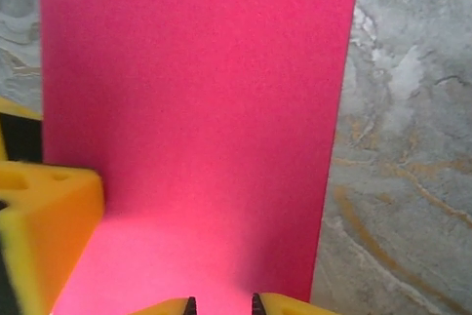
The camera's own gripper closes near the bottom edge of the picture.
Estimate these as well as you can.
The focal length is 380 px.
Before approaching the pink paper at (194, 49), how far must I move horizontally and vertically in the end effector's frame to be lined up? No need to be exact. 1 centimetre to the left, then 6 centimetres up.
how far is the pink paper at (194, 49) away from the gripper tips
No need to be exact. About 7 centimetres.
